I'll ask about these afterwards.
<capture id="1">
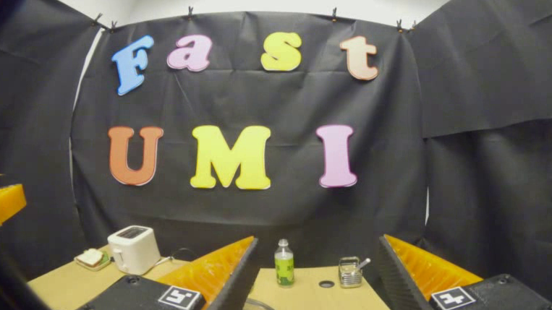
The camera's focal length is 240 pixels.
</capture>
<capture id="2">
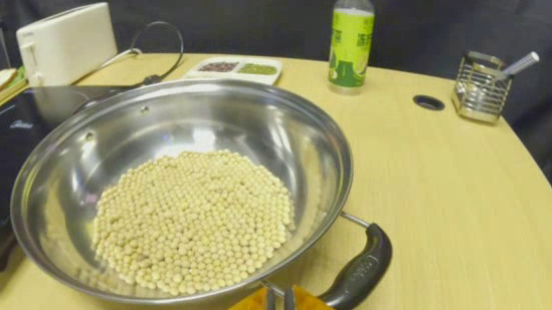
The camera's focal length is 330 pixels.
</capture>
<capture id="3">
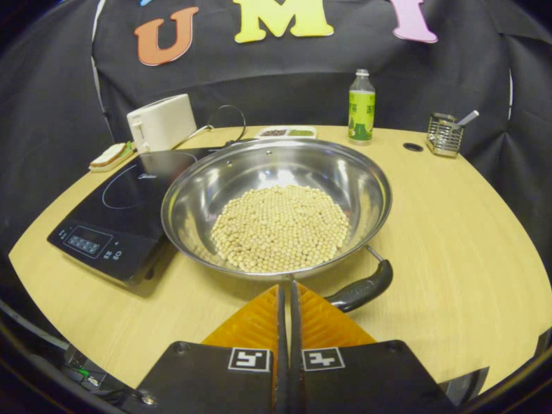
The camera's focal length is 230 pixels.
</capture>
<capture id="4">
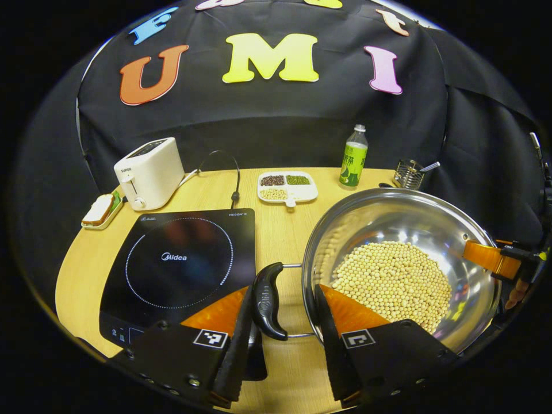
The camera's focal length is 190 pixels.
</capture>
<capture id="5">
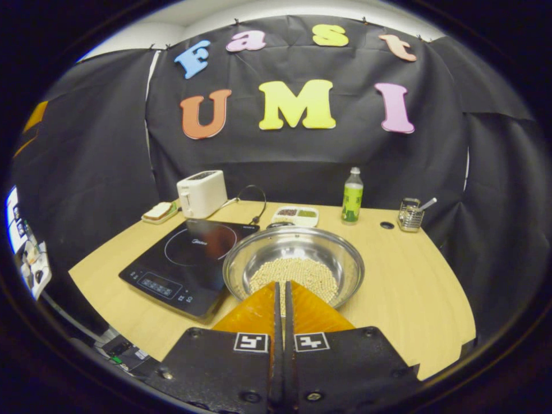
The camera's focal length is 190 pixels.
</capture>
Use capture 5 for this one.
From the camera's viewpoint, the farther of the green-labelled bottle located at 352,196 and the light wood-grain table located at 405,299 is the green-labelled bottle.
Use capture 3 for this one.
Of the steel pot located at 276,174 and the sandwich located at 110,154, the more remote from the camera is the sandwich.
